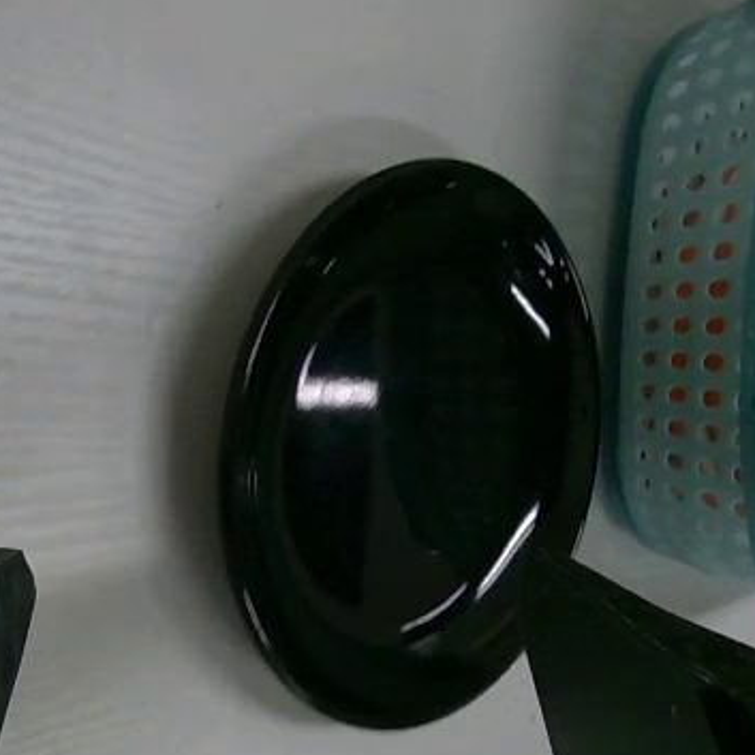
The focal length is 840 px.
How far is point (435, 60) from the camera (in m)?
0.217
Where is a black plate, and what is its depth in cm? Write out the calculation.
Position in the image: (411, 420)
Edge pixels: (382, 725), (438, 161)
Size in the image = √((438 - 382)² + (725 - 161)²) = 567 px
Real size ≈ 14.2 cm
Depth = focal length × real size / size in the image = 840 × 14.2 / 567 = 21.0 cm
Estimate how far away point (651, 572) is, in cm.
34.1
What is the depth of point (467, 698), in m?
0.240
